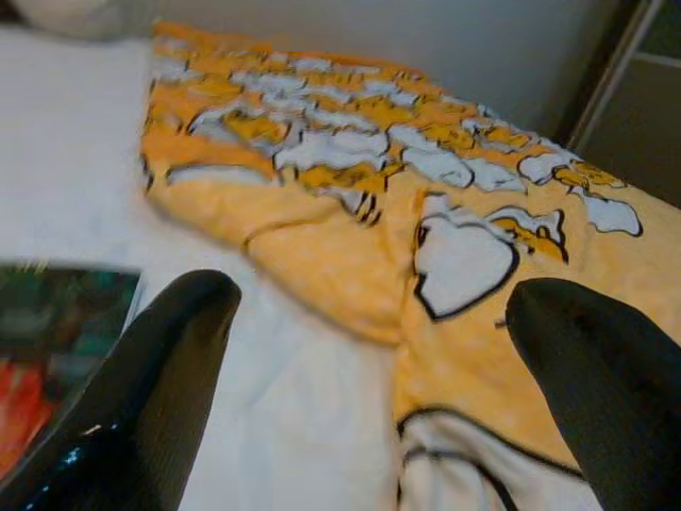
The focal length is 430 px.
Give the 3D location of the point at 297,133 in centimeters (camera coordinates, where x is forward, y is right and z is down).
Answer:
(65.3, -6.3, -17.9)

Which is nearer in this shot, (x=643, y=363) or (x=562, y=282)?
(x=643, y=363)

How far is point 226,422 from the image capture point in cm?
25.2

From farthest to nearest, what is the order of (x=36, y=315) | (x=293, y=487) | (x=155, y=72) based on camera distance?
1. (x=155, y=72)
2. (x=36, y=315)
3. (x=293, y=487)

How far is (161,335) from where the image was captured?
0.228 feet

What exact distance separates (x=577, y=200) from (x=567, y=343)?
0.593m

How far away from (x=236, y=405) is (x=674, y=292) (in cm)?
45.7

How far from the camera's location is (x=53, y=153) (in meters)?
0.483

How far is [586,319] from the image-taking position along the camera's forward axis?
77 millimetres

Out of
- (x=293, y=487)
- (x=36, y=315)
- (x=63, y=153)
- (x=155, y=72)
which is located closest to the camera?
(x=293, y=487)

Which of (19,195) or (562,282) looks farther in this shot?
(19,195)

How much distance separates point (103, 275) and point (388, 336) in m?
0.215

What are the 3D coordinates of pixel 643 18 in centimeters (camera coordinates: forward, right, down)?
(127.2, 89.7, -68.9)

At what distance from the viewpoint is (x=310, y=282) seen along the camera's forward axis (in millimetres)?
345

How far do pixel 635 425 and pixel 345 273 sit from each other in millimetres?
285

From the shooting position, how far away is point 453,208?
417 mm

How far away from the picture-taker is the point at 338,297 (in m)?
0.333

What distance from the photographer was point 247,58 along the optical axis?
102.7cm

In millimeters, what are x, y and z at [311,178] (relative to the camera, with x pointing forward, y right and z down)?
(524, -33, -90)

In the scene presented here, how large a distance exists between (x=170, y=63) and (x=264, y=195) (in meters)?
0.625

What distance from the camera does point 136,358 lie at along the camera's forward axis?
0.064 m

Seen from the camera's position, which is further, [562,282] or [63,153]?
[63,153]

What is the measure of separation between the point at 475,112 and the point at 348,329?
806 millimetres
